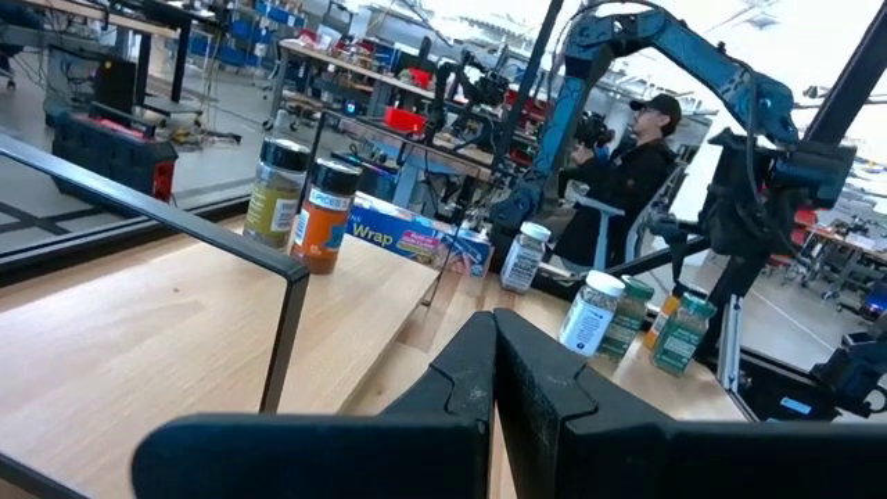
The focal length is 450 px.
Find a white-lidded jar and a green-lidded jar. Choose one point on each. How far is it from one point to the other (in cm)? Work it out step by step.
White-lidded jar: at (596, 302), depth ≈ 53.6 cm
Green-lidded jar: at (624, 327), depth ≈ 57.9 cm
Difference in the image plane ≈ 6.3 cm
Depth difference = 57.9 - 53.6 = 4.3 cm
Total distance = √(difference in the image plane² + depth difference²) = √(6.3² + 4.3²) = 7.6 cm
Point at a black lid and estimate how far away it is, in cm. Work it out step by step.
Location: (284, 154)
Opposite edges: (262, 148), (308, 159)
Span in the image = √((308 - 262)² + (159 - 148)²) = 47 px
Physical span ≈ 4.2 cm
Depth = focal length × physical span / span in the image = 450 × 4.2 / 47 = 40.2 cm
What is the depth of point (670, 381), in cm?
59.6
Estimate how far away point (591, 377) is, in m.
0.070
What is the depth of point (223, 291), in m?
0.357
